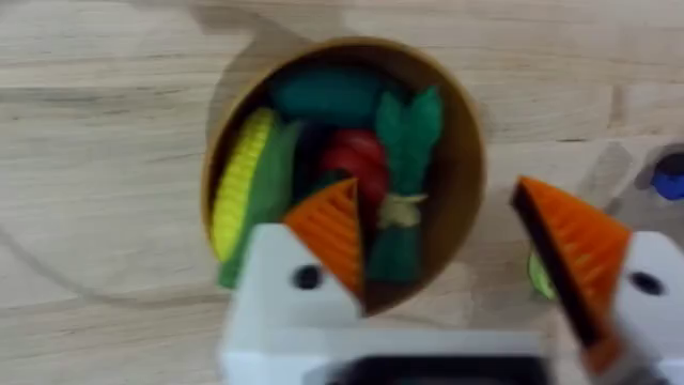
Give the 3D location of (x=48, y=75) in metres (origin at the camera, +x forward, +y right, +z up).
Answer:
(0.223, -0.166, 0.069)

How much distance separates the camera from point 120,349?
0.27 m

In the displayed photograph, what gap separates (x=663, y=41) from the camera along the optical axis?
34.4 cm

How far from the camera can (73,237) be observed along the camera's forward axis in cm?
24.7

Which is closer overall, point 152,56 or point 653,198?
point 152,56

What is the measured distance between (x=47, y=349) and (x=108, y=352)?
0.119 feet

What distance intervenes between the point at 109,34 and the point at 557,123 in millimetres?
339

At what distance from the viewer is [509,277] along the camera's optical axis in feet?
1.18

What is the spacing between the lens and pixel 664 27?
340mm

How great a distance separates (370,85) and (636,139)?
296mm

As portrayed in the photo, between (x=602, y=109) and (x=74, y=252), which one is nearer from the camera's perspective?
(x=74, y=252)

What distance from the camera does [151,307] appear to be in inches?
10.69

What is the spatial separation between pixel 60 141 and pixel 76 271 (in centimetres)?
8.3

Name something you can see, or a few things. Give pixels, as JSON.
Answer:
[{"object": "round orange bucket", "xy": [467, 160]}]

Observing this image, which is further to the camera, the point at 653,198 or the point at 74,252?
the point at 653,198

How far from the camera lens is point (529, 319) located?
0.38 m

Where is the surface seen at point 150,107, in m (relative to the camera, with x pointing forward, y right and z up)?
(0.241, -0.117, 0.055)

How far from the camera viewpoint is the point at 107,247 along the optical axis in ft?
0.83
